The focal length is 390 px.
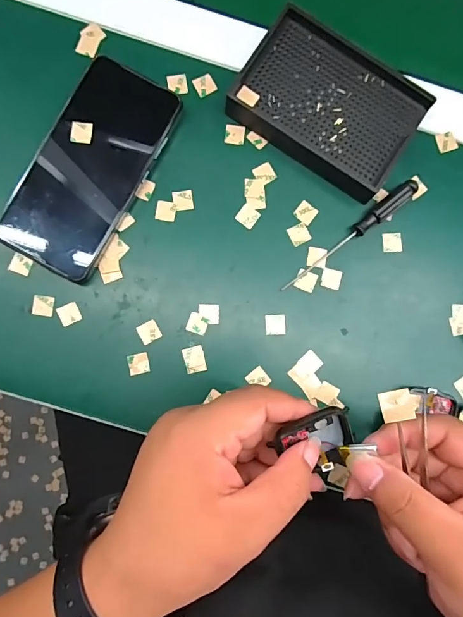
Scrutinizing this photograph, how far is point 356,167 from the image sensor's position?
31.2cm

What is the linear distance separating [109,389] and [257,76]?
0.267 m

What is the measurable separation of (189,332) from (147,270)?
0.191ft

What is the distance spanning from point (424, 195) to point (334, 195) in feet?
0.246

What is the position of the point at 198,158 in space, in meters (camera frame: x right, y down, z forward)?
(-0.026, -0.119, 0.321)

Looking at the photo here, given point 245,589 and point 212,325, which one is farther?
point 212,325

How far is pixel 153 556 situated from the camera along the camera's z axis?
6.86 inches

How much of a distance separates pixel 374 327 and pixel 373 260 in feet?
0.177

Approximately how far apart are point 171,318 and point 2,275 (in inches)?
5.30

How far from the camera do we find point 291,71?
0.318 m

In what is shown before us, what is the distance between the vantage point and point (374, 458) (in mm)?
207

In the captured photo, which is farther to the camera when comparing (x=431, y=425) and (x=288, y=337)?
(x=288, y=337)

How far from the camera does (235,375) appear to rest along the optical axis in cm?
30.5

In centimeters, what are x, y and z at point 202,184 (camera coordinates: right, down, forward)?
(-2.3, -9.8, 31.9)

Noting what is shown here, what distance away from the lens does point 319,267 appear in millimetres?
317

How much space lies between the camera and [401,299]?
31.8 centimetres

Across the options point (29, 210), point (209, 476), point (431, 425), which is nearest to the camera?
point (209, 476)

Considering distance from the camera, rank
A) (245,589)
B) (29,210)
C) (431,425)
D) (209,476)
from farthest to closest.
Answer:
1. (29,210)
2. (245,589)
3. (431,425)
4. (209,476)

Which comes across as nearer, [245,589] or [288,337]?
[245,589]

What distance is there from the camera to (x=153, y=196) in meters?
0.316

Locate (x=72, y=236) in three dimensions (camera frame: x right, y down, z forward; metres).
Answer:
(-0.120, -0.054, 0.301)

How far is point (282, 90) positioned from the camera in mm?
316
